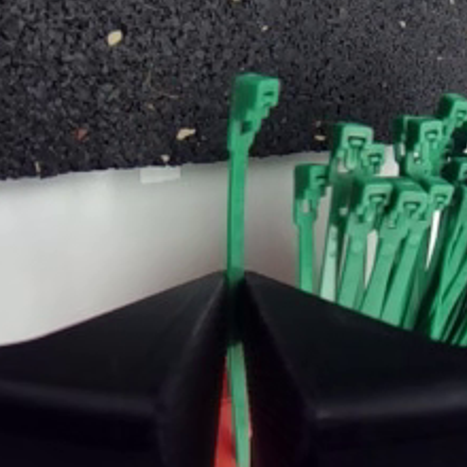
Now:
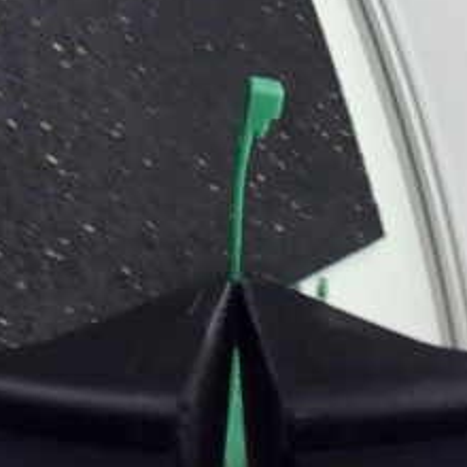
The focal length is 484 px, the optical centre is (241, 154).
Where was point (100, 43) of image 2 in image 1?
out of view
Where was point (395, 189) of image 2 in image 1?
out of view
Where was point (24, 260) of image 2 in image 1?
out of view
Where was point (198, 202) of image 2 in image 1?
out of view
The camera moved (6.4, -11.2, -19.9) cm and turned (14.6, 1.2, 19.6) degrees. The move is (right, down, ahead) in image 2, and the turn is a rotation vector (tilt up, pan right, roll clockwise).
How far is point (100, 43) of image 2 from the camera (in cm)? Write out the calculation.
Match in image 1: out of view, so can't triangulate
Depth by eye ≈ 38.1 cm
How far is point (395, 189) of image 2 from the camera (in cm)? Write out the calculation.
Match in image 1: out of view, so can't triangulate
Depth by eye ≈ 57.6 cm
